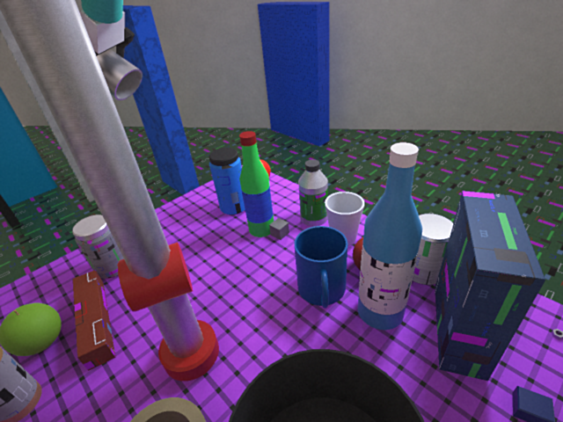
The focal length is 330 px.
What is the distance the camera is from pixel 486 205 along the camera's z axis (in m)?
0.441

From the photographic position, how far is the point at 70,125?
0.283 m

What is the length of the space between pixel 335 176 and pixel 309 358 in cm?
208.7

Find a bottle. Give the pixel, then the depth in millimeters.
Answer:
[313, 194], 707 millimeters

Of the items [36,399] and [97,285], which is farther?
[97,285]

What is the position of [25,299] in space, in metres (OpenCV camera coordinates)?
(-0.500, 0.173, 0.654)

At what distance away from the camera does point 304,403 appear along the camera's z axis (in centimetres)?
45.3

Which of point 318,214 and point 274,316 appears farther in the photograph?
point 318,214

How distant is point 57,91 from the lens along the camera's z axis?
267mm

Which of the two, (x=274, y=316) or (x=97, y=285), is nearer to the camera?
(x=274, y=316)

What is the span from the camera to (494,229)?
1.323 feet

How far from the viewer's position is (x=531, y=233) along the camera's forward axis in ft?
5.849

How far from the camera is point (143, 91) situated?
79.46 inches

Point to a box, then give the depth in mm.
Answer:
(91, 321), 550 mm

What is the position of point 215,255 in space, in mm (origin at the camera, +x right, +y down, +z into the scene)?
(-139, 94, 709)

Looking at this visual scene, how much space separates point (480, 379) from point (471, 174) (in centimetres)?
214.4

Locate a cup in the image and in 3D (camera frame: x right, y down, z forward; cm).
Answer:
[345,221], at (12.3, 2.0, 64.6)

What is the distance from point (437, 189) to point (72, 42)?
2.252 metres

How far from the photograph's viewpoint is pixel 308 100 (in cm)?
266.0

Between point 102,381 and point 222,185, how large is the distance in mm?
431
